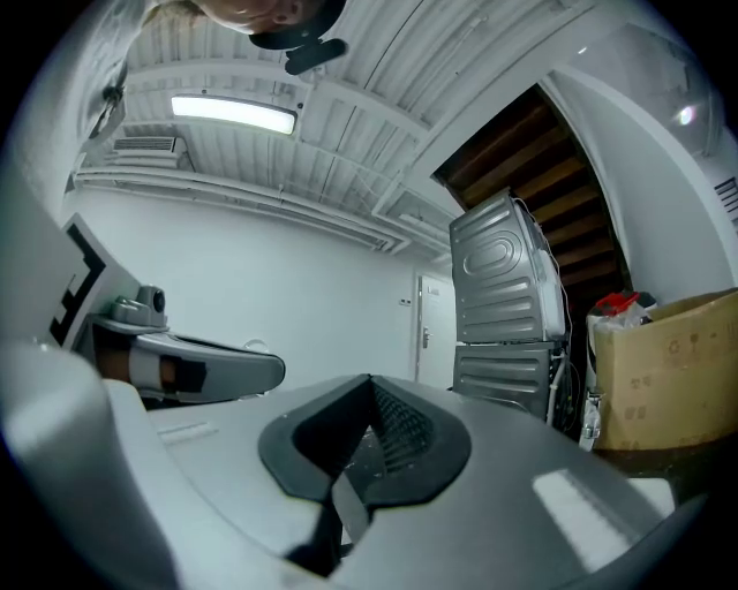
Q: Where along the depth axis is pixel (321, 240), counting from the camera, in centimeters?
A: 219.8 centimeters
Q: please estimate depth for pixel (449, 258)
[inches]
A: 110.4 inches
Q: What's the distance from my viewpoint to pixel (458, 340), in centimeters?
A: 89.7 centimeters
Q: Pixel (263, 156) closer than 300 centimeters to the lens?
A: yes
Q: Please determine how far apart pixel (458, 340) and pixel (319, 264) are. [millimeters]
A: 1775 millimeters
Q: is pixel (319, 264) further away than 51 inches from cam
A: yes
